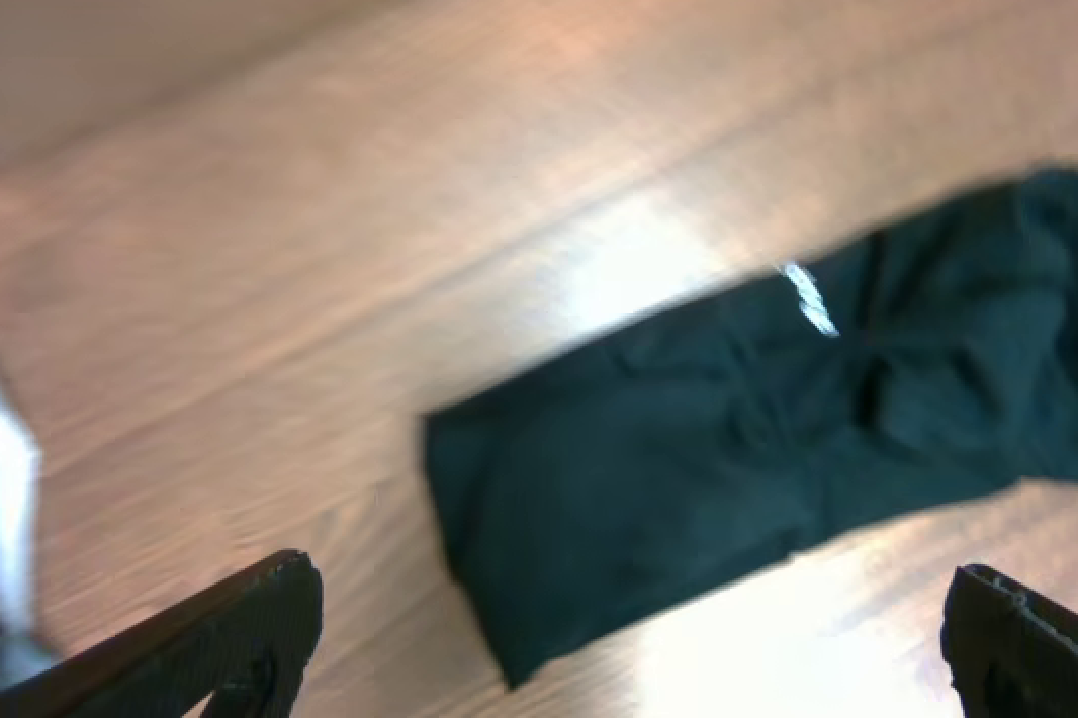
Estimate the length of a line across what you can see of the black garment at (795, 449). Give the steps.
Physical span ≈ 15.5 cm
Edge pixels: (738, 288), (827, 538)
Span in the image = √((827 - 738)² + (538 - 288)²) = 265 px
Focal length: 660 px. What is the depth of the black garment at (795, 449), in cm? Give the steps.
Distance = focal length · physical span / span in the image = 660 · 15.5 / 265 = 38.6 cm
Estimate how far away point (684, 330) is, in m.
0.38
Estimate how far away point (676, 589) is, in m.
0.37
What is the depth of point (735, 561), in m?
0.37
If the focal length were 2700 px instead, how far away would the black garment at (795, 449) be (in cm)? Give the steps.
Distance = focal length · physical span / span in the image = 2700 · 15.5 / 265 = 157.9 cm
